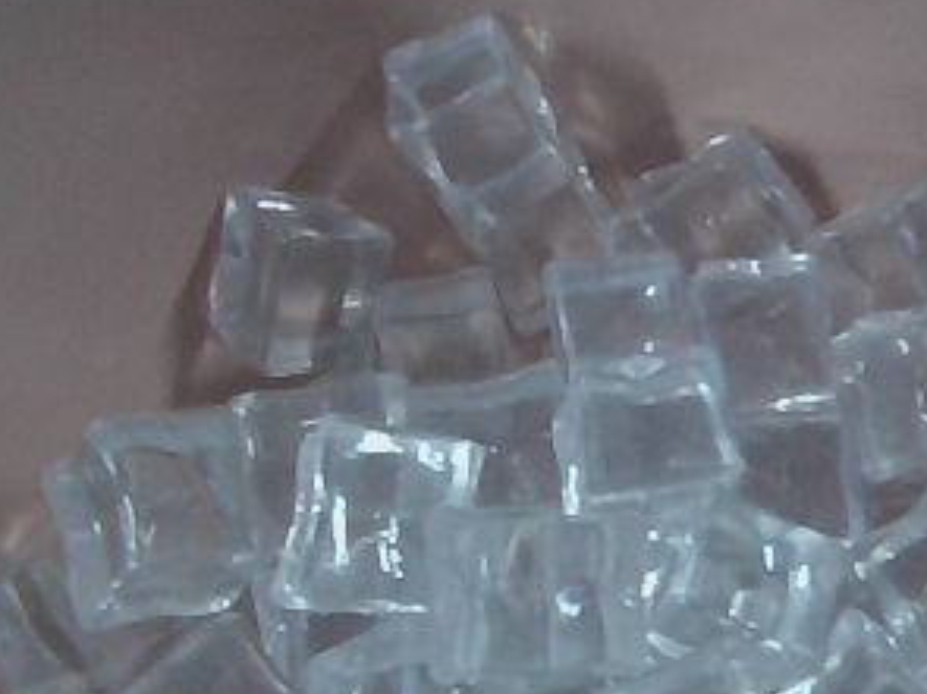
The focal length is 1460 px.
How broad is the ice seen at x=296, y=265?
0.9 inches.
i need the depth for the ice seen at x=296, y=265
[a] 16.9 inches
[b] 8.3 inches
b
